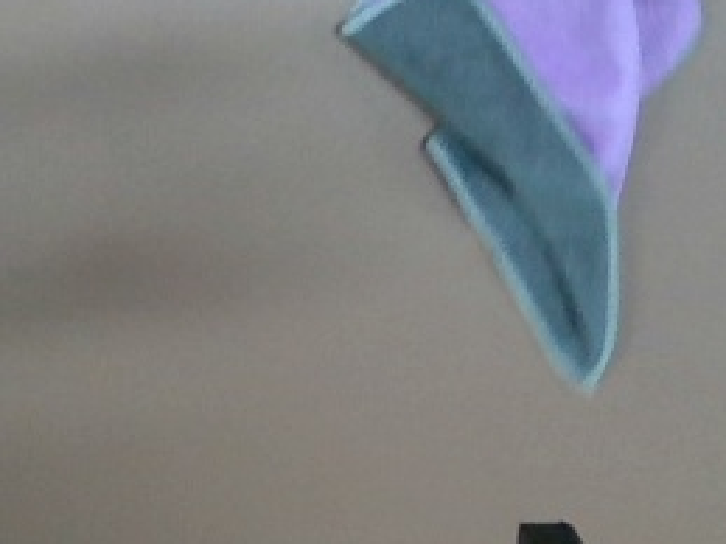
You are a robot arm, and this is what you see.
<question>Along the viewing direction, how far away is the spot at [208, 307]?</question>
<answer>About 52.9 cm</answer>
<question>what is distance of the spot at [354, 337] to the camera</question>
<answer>About 53.8 cm</answer>
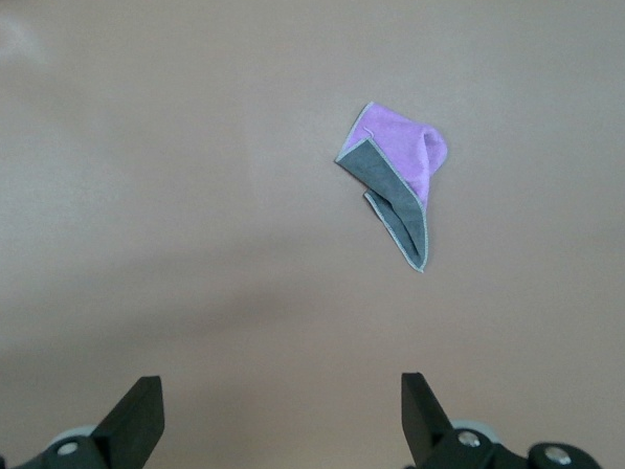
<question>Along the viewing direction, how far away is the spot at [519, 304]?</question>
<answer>About 63.2 cm</answer>
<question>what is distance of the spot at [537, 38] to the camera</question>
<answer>About 59.1 cm</answer>
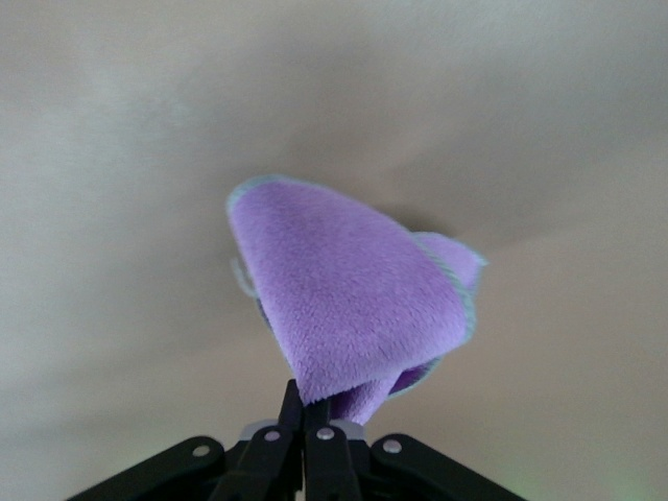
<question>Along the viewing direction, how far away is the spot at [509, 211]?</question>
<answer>About 32.4 cm</answer>
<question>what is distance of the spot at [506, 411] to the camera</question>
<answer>About 42.0 cm</answer>
